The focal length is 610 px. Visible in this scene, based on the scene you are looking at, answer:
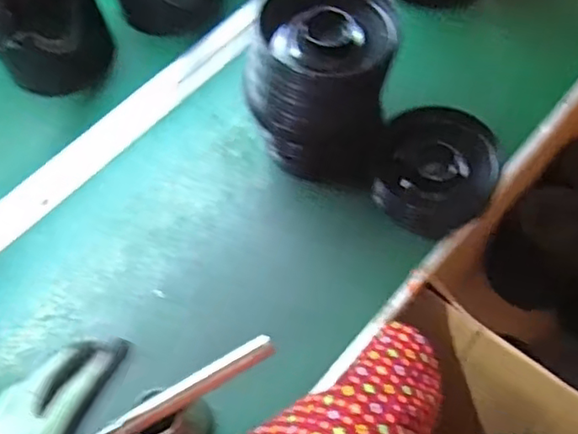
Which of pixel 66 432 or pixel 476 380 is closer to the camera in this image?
pixel 66 432

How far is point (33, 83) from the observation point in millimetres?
723

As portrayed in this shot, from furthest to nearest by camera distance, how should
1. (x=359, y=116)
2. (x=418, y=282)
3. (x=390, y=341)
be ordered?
1. (x=359, y=116)
2. (x=418, y=282)
3. (x=390, y=341)

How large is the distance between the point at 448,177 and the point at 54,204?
40.1cm

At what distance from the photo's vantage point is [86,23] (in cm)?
70.2

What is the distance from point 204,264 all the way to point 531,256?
518 millimetres

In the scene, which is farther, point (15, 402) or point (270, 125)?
point (270, 125)

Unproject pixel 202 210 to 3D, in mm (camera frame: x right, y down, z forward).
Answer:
(-86, -6, 613)

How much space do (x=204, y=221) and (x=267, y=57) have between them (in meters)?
0.174

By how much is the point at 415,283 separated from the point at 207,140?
0.870ft

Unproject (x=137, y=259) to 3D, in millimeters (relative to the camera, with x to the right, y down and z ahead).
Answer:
(-147, 41, 599)

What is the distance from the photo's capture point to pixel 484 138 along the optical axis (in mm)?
578

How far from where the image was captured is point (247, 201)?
0.619 m

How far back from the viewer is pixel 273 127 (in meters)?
0.585

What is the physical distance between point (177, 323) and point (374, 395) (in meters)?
0.225

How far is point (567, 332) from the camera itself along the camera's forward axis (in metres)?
0.850

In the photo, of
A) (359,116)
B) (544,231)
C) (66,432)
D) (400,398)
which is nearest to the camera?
(66,432)

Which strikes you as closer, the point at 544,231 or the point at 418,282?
the point at 418,282

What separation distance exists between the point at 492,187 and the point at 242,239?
249 mm

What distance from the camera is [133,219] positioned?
617 mm

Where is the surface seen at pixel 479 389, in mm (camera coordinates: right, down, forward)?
(181, 163, 578)

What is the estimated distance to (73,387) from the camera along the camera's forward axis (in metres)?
0.397

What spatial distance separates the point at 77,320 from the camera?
0.577m
